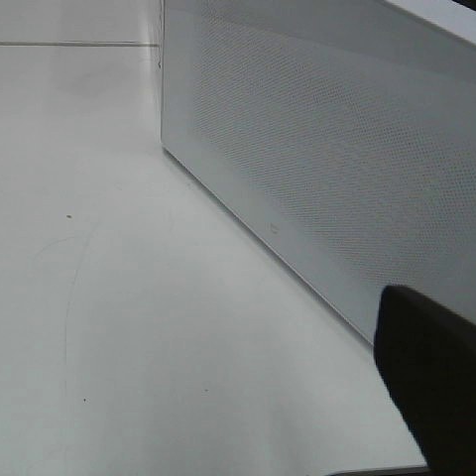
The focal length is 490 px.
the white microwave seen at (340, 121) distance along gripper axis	22.1 cm
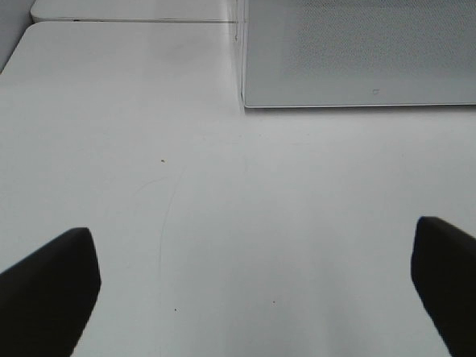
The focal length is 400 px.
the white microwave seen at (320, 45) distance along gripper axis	38.7 cm
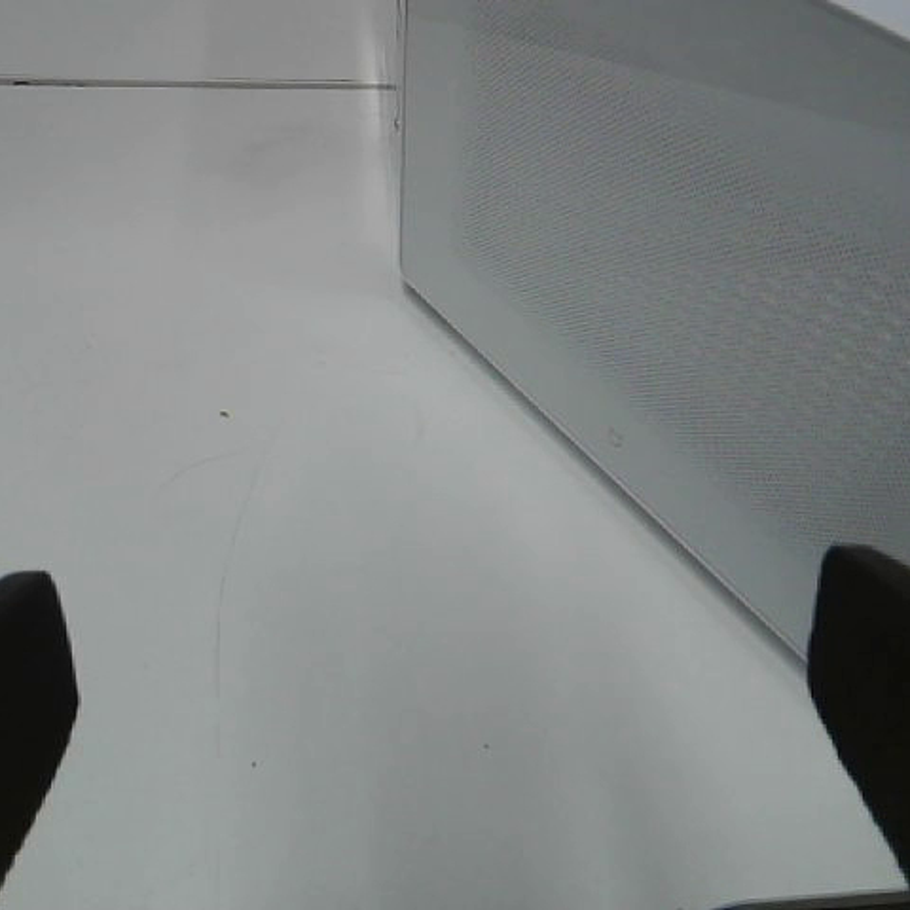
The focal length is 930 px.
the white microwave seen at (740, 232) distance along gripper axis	22.1 cm
